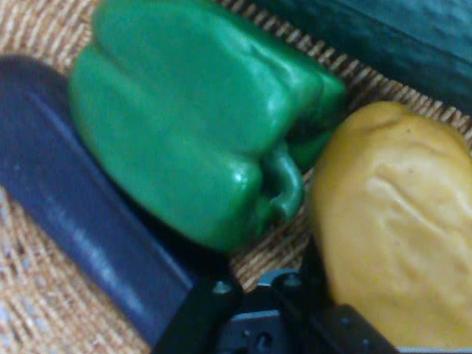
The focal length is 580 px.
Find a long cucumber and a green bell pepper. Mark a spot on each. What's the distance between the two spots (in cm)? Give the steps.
Long cucumber: pixel (454, 19), depth ≈ 16.3 cm
Green bell pepper: pixel (195, 107), depth ≈ 17.2 cm
Difference in the image plane ≈ 7.8 cm
Depth difference = 17.2 - 16.3 = 0.9 cm
Total distance = √(difference in the image plane² + depth difference²) = √(7.8² + 0.9²) = 7.9 cm
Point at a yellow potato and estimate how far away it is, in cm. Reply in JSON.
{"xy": [411, 231], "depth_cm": 13.3}
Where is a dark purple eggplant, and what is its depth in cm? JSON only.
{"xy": [62, 184], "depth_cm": 19.2}
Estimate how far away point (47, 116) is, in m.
0.193
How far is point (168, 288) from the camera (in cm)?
18.8
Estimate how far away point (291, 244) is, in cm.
22.2
